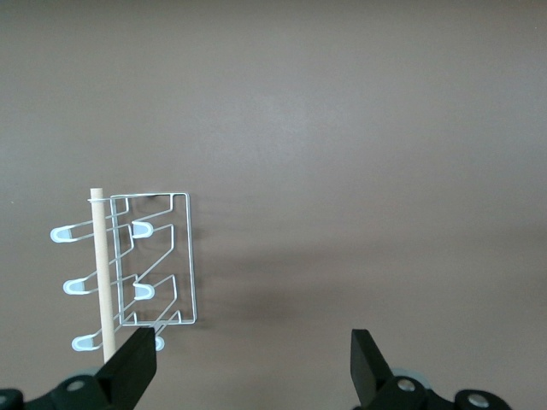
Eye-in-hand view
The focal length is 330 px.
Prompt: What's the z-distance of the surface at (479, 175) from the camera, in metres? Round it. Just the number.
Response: 0.55

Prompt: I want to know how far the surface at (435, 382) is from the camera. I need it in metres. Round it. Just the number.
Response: 0.59

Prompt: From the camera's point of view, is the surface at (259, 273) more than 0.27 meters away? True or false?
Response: True.

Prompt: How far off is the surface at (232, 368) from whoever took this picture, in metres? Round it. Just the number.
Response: 0.59

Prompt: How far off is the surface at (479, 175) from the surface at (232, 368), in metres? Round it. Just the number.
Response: 0.54

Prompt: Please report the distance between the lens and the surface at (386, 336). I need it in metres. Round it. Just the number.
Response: 0.58

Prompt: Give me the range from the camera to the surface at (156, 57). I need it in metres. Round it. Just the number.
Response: 0.54

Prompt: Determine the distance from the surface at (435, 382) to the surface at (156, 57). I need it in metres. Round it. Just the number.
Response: 0.74

